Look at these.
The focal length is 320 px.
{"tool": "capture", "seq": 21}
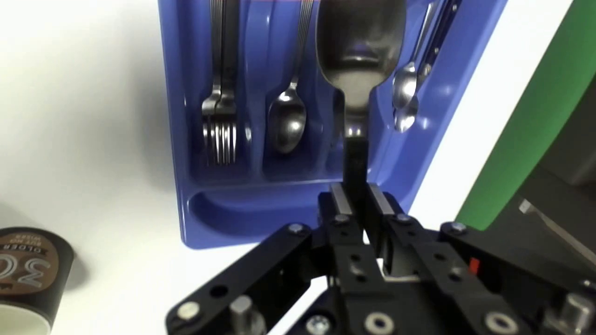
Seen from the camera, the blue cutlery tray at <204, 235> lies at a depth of 13.3 in.
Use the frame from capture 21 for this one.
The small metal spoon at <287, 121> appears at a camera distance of 12.4 in.
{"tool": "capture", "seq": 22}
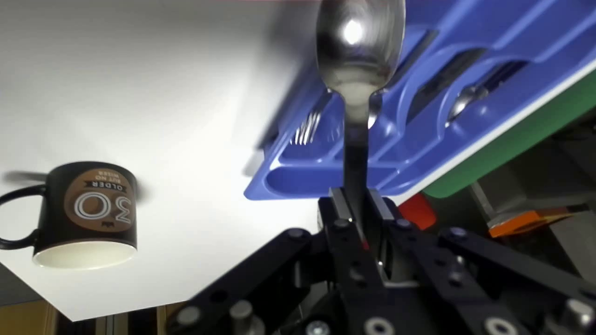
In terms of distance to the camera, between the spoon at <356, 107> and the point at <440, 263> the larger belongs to the spoon at <356, 107>.
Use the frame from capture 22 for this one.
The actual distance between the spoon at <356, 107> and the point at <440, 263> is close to 3.3 in.
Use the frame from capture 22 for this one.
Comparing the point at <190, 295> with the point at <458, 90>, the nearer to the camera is the point at <458, 90>.
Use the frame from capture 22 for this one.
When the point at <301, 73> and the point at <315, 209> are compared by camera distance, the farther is the point at <315, 209>.
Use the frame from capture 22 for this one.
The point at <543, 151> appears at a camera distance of 61.7 in.
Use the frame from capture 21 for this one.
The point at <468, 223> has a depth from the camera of 20.5 in.
